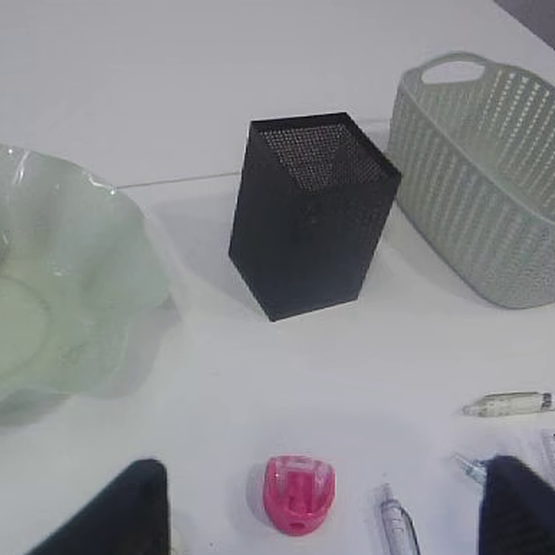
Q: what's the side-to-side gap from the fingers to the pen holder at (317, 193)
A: Left 2 millimeters.
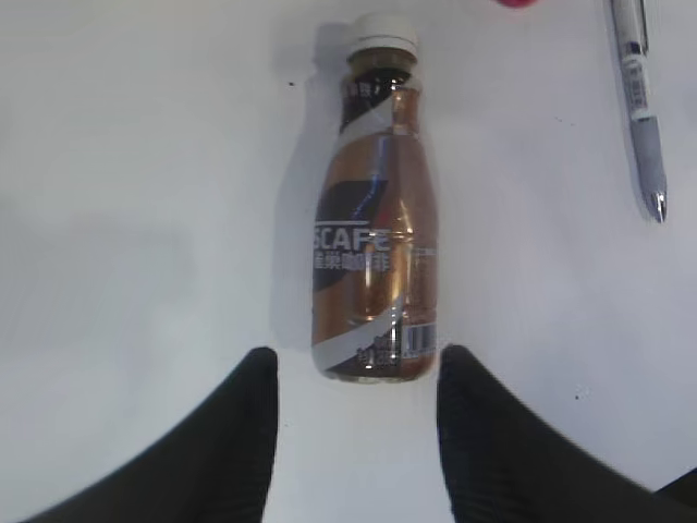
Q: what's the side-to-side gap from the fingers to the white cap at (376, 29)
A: Right 9 millimeters.
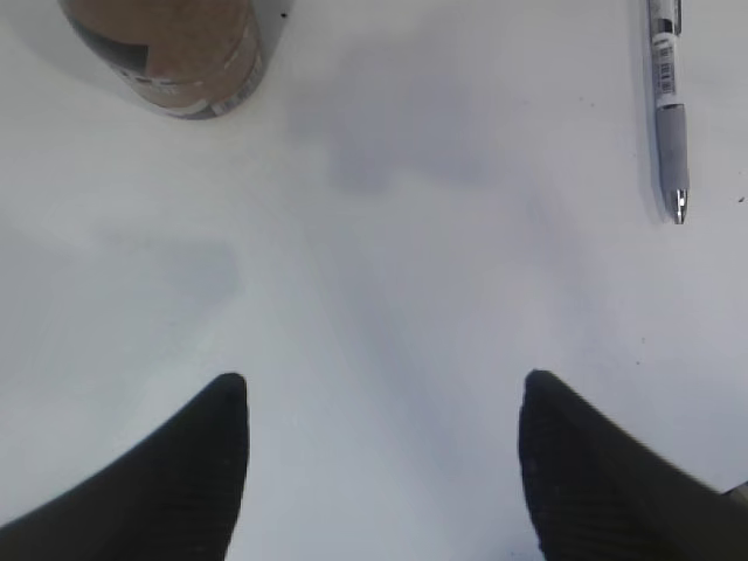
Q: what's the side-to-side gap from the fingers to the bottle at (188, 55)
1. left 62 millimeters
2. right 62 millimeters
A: 1.
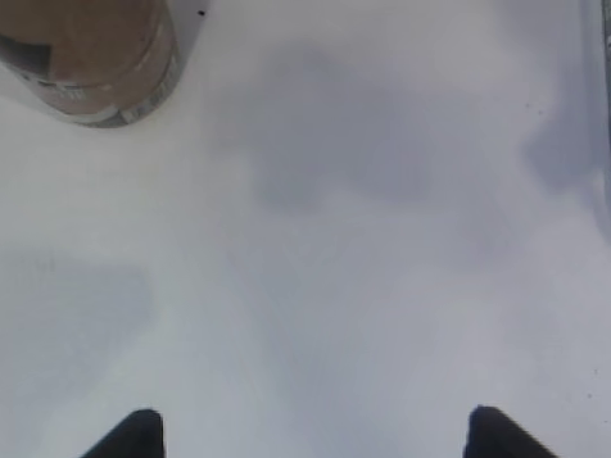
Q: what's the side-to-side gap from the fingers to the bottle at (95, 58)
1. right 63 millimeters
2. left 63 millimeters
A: 2.
